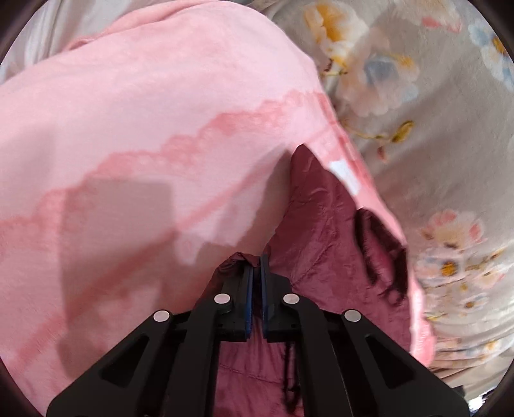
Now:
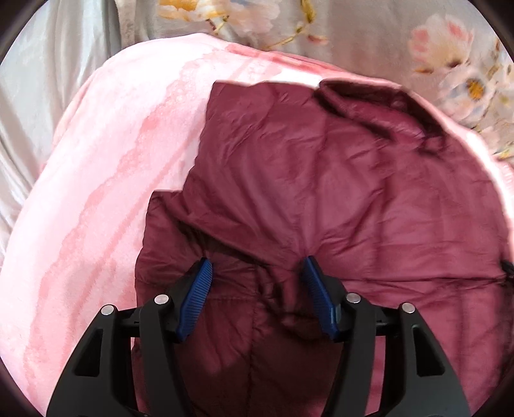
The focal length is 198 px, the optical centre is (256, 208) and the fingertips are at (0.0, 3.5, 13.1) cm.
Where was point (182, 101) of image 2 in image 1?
[268, 131]
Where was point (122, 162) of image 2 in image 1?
[171, 143]
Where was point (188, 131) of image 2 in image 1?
[251, 168]
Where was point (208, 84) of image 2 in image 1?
[294, 133]
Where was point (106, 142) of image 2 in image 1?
[165, 97]
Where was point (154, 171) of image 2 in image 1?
[202, 192]
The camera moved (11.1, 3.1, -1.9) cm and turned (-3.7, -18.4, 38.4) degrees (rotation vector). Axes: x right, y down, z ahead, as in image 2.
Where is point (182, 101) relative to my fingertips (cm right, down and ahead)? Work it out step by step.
Same point in image 1: (268, 131)
Lens distortion: too large to triangulate
Estimated depth ≈ 22.5 cm
Right of the camera ≈ -9.9 cm
Down from the camera ≈ -14.5 cm
Offset = (right, down, depth) − fingertips = (-9.9, -14.5, 22.5) − (0.0, 3.5, 13.1) = (-9.9, -18.0, 9.4) cm
Would the fingertips close on that exact spot? no
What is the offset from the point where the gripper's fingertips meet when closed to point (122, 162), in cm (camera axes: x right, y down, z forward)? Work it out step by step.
Same point in image 1: (171, 143)
Lens distortion: too large to triangulate
Estimated depth ≈ 18.6 cm
Right of the camera ≈ -15.5 cm
Down from the camera ≈ -5.4 cm
Offset = (right, down, depth) − fingertips = (-15.5, -5.4, 18.6) − (0.0, 3.5, 13.1) = (-15.5, -8.9, 5.5) cm
Would the fingertips close on that exact spot? no
